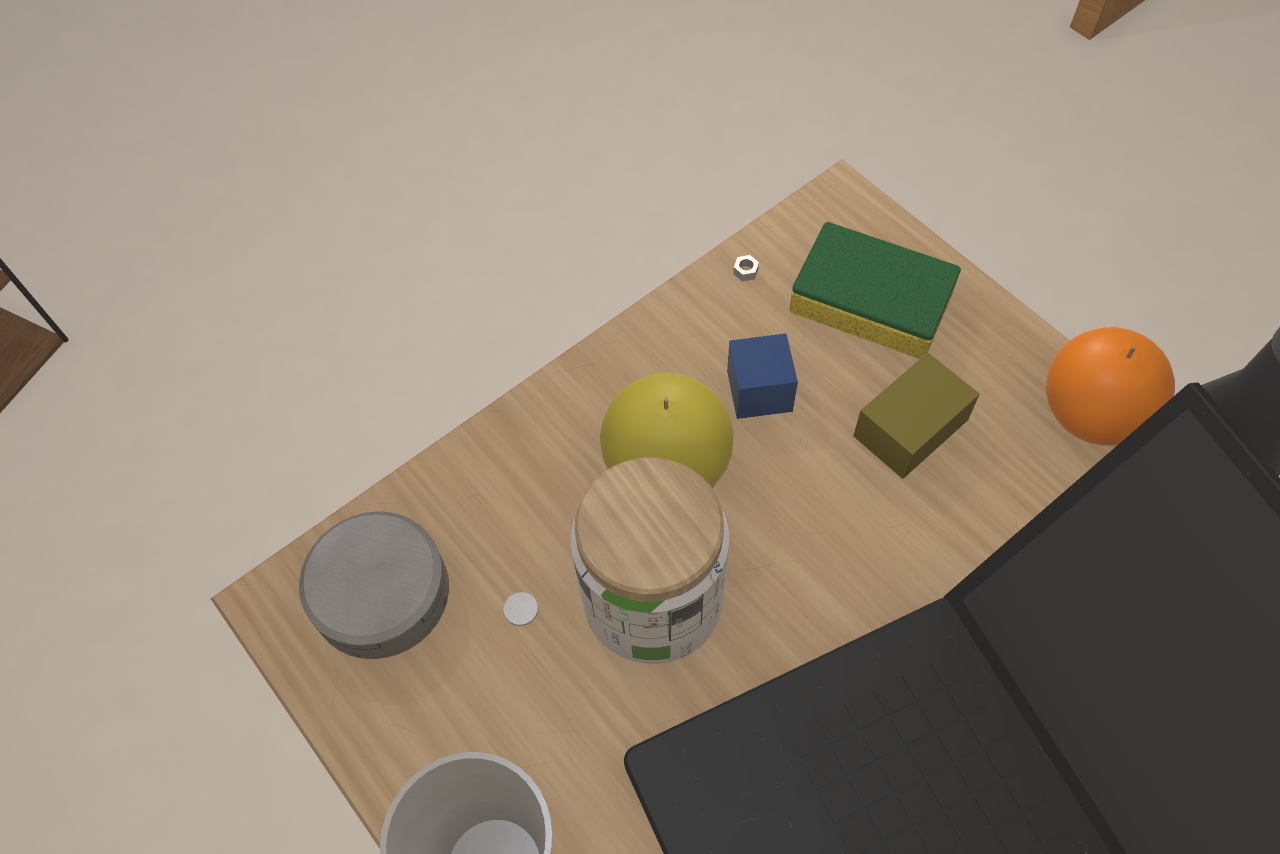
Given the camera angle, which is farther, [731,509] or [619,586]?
[731,509]

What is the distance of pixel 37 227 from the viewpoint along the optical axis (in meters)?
2.065

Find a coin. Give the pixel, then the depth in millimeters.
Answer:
(520, 609), 687 millimeters

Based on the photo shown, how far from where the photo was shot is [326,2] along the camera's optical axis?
7.690 feet

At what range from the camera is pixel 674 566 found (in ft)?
1.900

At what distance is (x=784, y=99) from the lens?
7.112 ft

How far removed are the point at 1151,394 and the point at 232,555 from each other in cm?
142.4

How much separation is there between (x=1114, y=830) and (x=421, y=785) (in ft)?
1.194

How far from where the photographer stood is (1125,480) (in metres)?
0.570

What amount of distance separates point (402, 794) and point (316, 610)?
0.153 m

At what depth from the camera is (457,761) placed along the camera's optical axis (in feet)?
1.809

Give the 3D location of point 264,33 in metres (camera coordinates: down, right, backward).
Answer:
(-0.808, -0.771, -2.303)

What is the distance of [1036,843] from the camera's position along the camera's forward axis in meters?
0.603

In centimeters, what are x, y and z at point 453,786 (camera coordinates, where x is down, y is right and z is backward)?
(18.4, -9.5, -57.3)

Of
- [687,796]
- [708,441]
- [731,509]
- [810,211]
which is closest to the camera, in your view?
[687,796]

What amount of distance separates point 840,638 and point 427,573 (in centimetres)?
25.0

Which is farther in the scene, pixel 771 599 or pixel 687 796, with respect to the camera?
pixel 771 599

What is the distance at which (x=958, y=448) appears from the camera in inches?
28.94

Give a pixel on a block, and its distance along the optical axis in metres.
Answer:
[761,376], 0.722 metres
